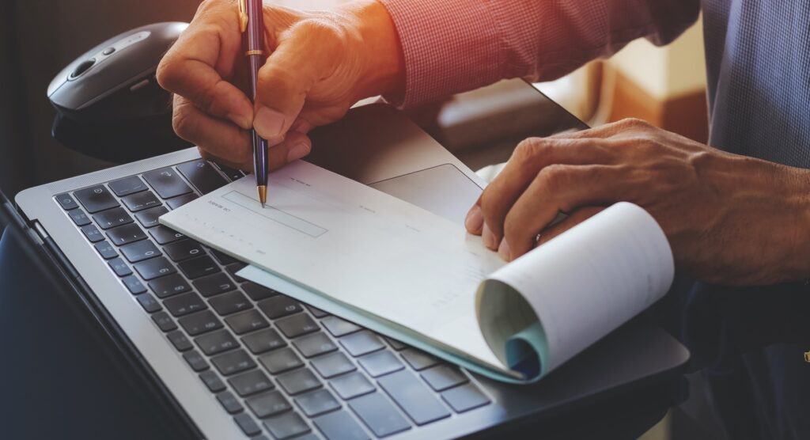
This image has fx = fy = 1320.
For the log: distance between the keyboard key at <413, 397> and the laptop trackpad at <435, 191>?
roughly 153 millimeters

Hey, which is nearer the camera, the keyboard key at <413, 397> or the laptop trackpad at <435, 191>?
the keyboard key

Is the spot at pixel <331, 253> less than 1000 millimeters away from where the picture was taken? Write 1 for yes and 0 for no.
1

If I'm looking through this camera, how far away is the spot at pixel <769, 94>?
roughly 741 millimeters

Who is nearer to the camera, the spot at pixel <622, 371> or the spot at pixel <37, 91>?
the spot at pixel <622, 371>

